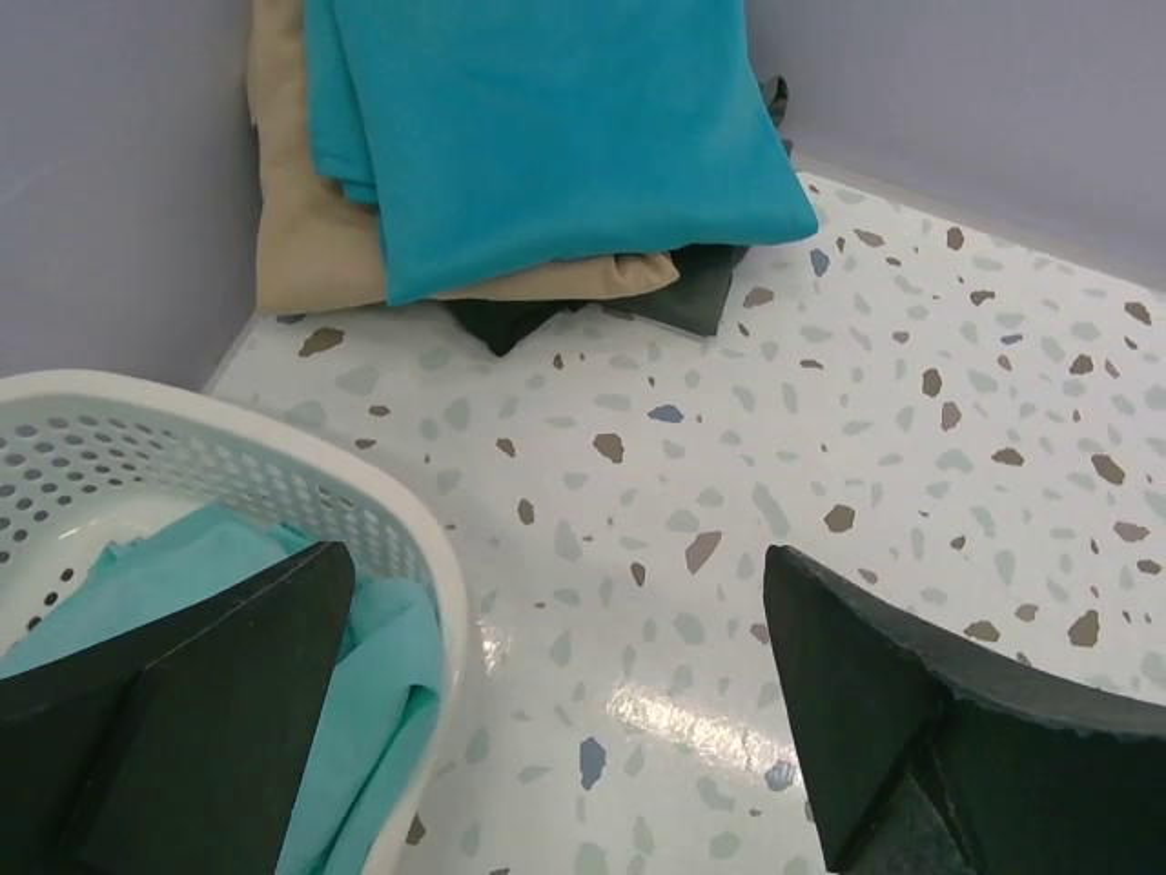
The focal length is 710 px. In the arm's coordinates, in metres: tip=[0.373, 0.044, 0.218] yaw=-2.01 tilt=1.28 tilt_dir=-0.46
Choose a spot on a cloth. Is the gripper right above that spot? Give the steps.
Cloth: at (317, 256)
Going straight down, the gripper lands at: (539, 681)
Offset right in the image: about -0.121 m
Offset up in the image: about 0.199 m
Image right, in the arm's axes = (cos(yaw), sin(yaw)) = (cos(-2.01), sin(-2.01)) = (-0.425, -0.905)
Image up, in the arm's axes = (-sin(yaw), cos(yaw)) = (0.905, -0.425)
Move = offset right * image right + offset up * image up = -0.121 * (-0.425, -0.905) + 0.199 * (0.905, -0.425) = (0.232, 0.025) m
Target = tip + move = (0.373, 0.044) + (0.232, 0.025) = (0.605, 0.069) m
Length of the move = sqrt(0.232^2 + 0.025^2) = 0.233 m
Lined up (within 0.02 m)? 0.233 >= 0.02, so no
